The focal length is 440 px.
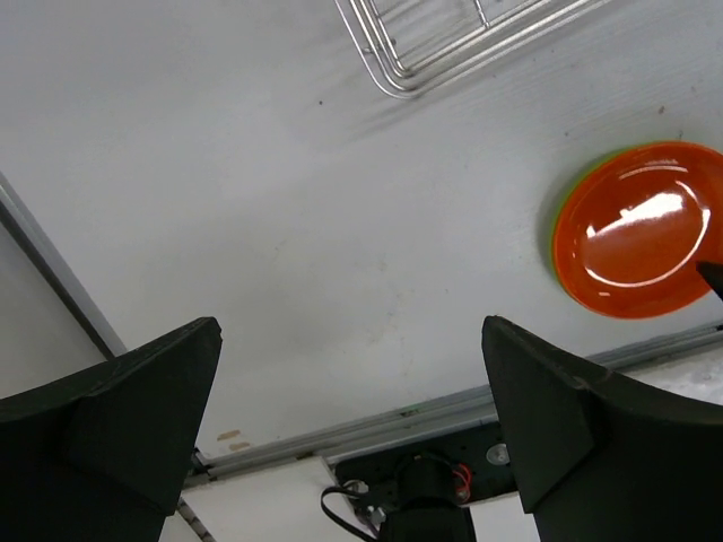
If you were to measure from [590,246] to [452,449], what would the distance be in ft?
0.868

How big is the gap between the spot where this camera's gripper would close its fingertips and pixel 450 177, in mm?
251

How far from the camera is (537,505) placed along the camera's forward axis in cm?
10.1

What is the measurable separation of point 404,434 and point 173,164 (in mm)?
356

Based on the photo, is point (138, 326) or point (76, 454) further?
point (138, 326)

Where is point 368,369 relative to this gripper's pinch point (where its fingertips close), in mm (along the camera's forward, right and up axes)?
(303, 10, -78)

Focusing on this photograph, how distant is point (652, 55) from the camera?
322 mm

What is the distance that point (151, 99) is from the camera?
35.3 cm

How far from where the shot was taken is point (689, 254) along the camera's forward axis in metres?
0.372

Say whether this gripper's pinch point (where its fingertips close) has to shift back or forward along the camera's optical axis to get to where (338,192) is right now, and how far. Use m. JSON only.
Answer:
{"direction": "forward", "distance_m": 0.228}

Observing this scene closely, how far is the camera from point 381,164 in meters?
0.366

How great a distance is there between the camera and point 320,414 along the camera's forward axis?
48.0 centimetres

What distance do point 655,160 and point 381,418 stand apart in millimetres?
349

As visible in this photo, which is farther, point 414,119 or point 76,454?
point 414,119

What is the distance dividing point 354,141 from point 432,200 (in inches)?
3.21

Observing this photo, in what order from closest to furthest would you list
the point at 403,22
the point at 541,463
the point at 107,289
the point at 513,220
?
the point at 541,463
the point at 403,22
the point at 513,220
the point at 107,289

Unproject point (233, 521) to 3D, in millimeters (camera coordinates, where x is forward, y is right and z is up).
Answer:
(554, -166, -309)

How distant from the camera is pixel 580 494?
8.0cm

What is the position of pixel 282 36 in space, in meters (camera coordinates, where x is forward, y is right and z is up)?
(0.330, -0.061, 0.181)

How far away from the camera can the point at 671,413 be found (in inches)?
2.57

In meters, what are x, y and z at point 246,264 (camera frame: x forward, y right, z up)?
(0.410, -0.109, 0.012)

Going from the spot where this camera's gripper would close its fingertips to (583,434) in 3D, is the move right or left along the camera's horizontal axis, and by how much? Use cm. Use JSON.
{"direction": "right", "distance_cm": 4.5}

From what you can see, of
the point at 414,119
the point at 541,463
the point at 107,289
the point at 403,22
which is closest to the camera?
the point at 541,463

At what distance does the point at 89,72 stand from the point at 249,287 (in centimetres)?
21.6

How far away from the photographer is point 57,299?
1.645ft

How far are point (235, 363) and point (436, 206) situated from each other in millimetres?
259

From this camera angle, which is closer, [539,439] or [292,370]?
[539,439]
